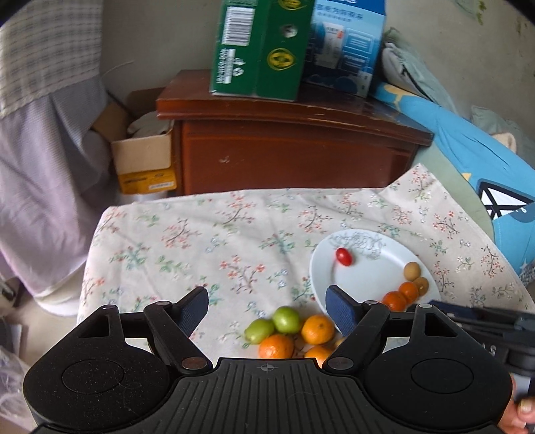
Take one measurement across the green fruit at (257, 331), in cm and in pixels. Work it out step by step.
Real size ≈ 3.2 cm
Endpoints: (246, 340), (271, 320)
Size in pixels = √((271 - 246)² + (340 - 320)²) = 32 px
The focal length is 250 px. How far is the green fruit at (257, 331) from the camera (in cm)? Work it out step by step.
Distance from the camera = focal length × real size / size in pixels = 250 × 3.2 / 32 = 25.0 cm
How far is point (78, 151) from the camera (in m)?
0.341
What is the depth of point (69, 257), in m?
0.413
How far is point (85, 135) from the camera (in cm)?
34.7
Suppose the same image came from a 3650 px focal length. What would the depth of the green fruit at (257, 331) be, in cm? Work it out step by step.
Distance from the camera = focal length × real size / size in pixels = 3650 × 3.2 / 32 = 365.0 cm
